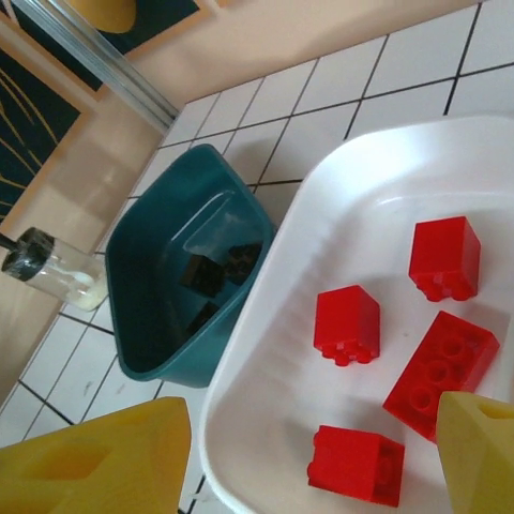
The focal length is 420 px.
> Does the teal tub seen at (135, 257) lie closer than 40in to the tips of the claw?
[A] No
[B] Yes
[B]
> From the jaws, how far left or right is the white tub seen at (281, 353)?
0.7in left
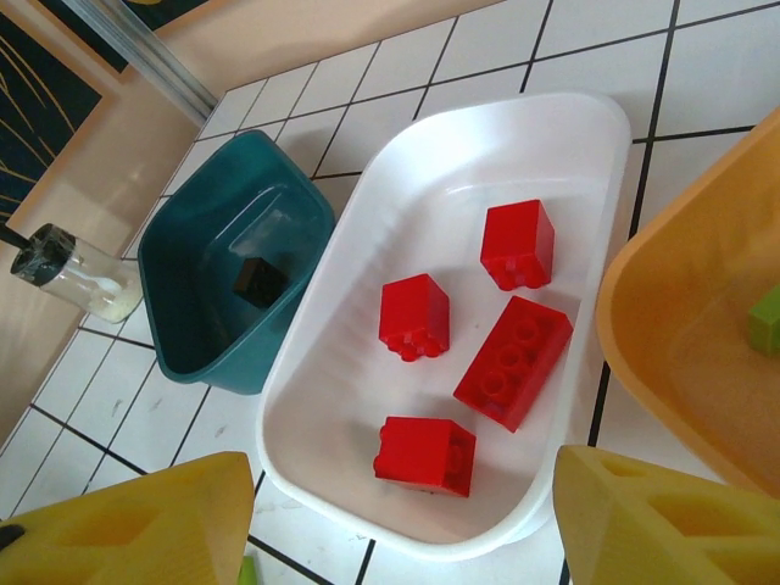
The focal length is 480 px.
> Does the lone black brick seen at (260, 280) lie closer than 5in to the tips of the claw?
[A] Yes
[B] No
[B]
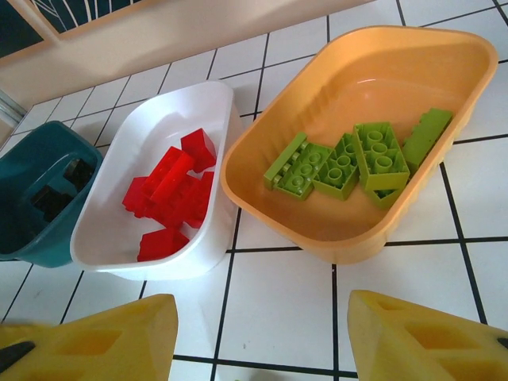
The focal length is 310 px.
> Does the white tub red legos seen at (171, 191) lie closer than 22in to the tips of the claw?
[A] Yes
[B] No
[A]
